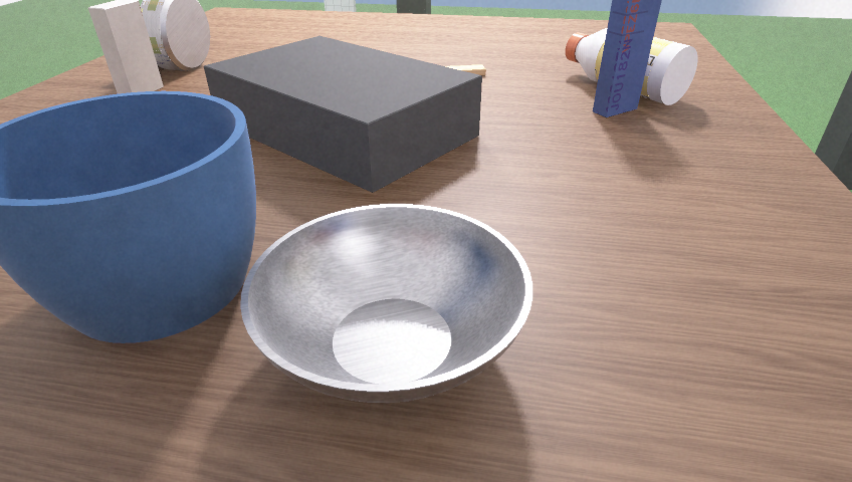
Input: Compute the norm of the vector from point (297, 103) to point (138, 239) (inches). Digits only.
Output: 8.1
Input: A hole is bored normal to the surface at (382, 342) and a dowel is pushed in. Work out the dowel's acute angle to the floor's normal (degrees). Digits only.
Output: 0
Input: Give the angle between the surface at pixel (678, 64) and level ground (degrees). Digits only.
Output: 90
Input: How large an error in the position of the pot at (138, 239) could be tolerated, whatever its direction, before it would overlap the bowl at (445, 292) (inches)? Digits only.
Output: 0.7
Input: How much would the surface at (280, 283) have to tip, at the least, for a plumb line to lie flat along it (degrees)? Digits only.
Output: 35
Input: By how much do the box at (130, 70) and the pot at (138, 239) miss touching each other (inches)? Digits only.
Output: 10.5
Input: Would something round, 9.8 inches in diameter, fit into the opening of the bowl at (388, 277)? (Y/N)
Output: N.
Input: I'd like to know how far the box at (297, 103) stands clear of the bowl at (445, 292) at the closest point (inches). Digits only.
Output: 3.3
